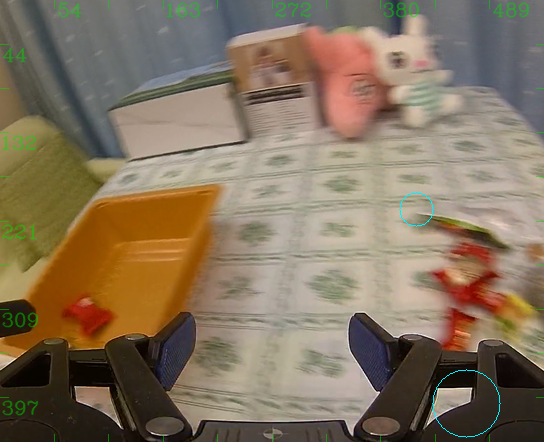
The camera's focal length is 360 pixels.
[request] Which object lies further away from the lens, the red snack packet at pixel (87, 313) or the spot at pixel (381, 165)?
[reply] The spot at pixel (381, 165).
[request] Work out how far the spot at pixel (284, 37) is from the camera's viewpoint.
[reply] Around 56.7 cm.
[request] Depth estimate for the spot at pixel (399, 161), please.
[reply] Around 51.2 cm.
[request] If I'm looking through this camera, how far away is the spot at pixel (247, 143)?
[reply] Around 67.5 cm.
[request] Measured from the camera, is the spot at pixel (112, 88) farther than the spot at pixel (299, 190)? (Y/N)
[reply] Y.
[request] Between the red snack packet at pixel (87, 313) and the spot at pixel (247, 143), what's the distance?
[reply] Around 42.2 cm.
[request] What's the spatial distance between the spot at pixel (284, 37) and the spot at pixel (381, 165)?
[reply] Around 27.0 cm.
